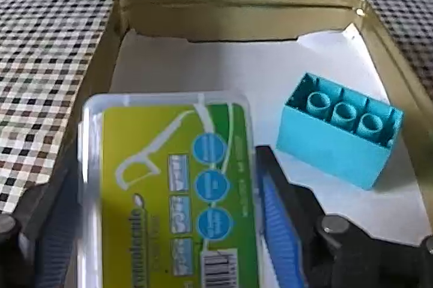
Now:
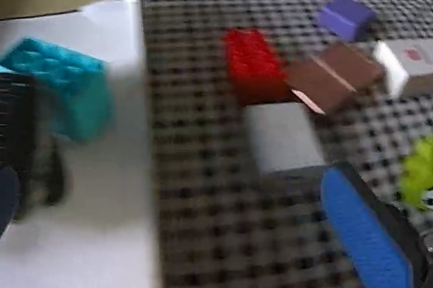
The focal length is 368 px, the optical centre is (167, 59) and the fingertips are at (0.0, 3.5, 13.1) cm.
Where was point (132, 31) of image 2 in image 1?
[371, 68]
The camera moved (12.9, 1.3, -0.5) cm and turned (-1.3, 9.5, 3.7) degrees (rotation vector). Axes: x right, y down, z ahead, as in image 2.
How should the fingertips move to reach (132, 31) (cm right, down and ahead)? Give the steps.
Same point in image 1: (371, 68)
Lens distortion: too large to triangulate
Estimated depth ≈ 27.7 cm
Right of the camera = (x - centre x) * depth / focal length = (132 - 167) * 27.7 / 368 = -2.6 cm
Down from the camera = (y - centre y) * depth / focal length = (31 - 59) * 27.7 / 368 = -2.1 cm
From the fingertips = (right, down, depth) - fingertips = (-2.6, -2.1, 27.7) - (0.0, 3.5, 13.1) = (-2.6, -5.6, 14.6) cm
Between the fingers? no
